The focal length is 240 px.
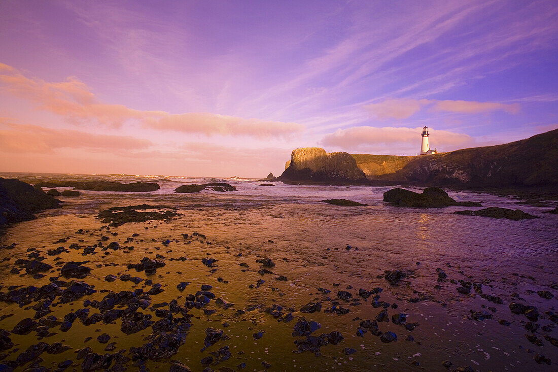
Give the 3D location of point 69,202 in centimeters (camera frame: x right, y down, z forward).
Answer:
(-2141, 166, 2417)

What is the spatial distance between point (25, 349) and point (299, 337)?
14.7ft

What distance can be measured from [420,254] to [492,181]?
6400cm

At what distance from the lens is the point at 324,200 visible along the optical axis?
3111cm

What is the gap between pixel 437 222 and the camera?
16953 mm

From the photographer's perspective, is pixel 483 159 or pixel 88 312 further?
pixel 483 159

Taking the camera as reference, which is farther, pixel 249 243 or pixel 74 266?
pixel 249 243

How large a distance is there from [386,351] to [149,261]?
6856 mm

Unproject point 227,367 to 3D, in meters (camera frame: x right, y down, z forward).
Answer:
(-0.75, 2.66, 3.47)

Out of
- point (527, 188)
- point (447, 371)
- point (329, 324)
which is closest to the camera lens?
point (447, 371)

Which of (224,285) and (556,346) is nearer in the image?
(556,346)

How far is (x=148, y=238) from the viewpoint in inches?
437

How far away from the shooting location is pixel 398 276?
22.9 ft

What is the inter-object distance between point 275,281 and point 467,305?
465 cm

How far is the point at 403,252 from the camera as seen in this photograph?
9680 millimetres

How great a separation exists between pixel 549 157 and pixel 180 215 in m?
65.7

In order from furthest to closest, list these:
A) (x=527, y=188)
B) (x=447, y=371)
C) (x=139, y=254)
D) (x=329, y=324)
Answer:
(x=527, y=188), (x=139, y=254), (x=329, y=324), (x=447, y=371)

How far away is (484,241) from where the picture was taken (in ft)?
37.5

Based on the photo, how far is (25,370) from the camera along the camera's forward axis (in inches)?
130

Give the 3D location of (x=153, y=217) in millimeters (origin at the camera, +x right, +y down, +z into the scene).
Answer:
(-8695, 2187, 16469)

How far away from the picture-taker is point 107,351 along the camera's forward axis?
12.5ft

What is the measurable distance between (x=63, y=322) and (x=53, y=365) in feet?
4.46

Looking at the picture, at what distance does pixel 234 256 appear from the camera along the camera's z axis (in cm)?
877
